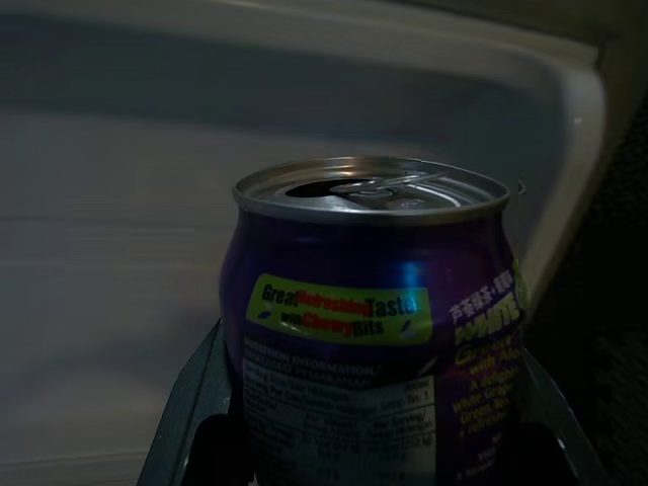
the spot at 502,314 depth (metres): 0.062
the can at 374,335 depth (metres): 0.055
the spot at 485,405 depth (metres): 0.062
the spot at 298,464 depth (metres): 0.063
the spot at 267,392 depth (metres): 0.061
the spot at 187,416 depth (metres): 0.064
